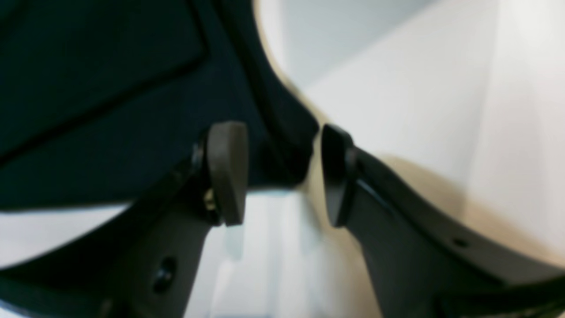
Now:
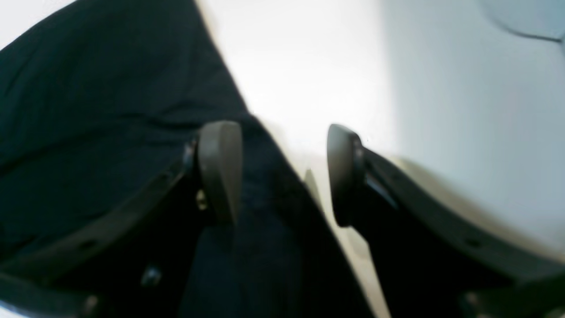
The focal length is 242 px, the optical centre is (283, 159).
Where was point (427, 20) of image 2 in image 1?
out of view
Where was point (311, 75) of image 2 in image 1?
out of view
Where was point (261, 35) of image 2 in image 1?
out of view
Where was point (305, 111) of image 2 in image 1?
out of view
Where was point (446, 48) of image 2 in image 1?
out of view
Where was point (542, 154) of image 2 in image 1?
out of view
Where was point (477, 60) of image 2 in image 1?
out of view
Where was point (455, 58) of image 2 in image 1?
out of view
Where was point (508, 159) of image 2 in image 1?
out of view
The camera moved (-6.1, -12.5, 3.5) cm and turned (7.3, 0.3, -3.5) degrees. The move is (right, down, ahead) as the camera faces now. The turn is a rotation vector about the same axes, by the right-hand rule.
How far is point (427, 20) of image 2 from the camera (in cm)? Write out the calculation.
Same point in image 1: out of view, so can't triangulate
Depth ≈ 16.9 cm
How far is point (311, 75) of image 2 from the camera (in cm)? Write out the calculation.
Same point in image 1: out of view, so can't triangulate
Depth ≈ 16.3 cm
